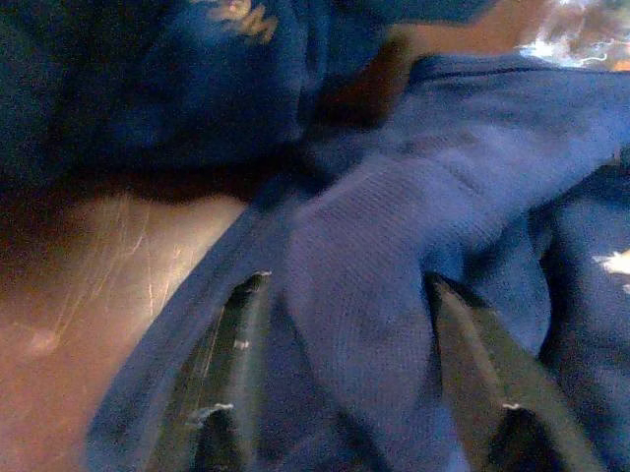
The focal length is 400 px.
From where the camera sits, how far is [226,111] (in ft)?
0.524

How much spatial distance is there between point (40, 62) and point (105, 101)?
22 mm

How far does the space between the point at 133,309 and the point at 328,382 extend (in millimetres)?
100

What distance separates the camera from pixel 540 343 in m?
0.120

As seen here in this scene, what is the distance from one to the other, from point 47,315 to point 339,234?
0.127m

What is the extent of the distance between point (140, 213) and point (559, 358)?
0.570 ft

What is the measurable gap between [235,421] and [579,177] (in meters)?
0.122

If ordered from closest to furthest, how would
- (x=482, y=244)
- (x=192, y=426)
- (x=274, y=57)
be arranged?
1. (x=192, y=426)
2. (x=482, y=244)
3. (x=274, y=57)

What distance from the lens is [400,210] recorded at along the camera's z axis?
0.326 feet

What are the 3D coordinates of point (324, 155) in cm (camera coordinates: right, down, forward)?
(0.4, -3.4, 18.2)

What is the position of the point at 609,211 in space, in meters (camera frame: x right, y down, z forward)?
(0.104, -0.006, 0.139)

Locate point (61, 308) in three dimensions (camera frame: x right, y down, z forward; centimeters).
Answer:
(-10.1, 3.1, 15.6)

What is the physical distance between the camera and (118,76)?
0.136 metres

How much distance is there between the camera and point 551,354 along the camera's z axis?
12.5 centimetres

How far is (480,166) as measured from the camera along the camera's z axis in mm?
113

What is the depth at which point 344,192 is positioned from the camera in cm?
10.9

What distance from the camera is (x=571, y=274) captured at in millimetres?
129

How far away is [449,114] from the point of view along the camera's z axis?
0.186 metres

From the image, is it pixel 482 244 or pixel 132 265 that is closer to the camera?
pixel 482 244

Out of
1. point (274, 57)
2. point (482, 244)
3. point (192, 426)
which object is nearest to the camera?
point (192, 426)

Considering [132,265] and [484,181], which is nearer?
[484,181]

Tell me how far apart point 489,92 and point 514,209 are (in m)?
0.101

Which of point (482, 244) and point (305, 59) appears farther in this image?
point (305, 59)
